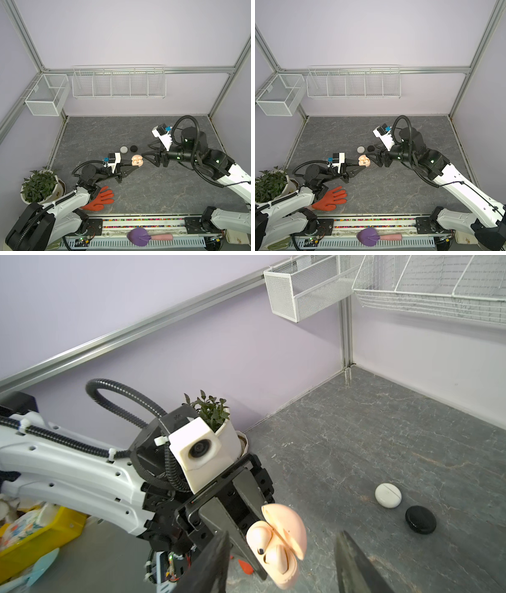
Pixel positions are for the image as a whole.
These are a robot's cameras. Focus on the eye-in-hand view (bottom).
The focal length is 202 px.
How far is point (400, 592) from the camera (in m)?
0.334
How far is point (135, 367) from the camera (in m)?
0.532
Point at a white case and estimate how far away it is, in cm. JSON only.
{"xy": [387, 496], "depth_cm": 42.5}
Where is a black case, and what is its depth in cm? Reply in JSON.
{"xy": [420, 519], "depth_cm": 38.2}
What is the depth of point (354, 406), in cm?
66.6
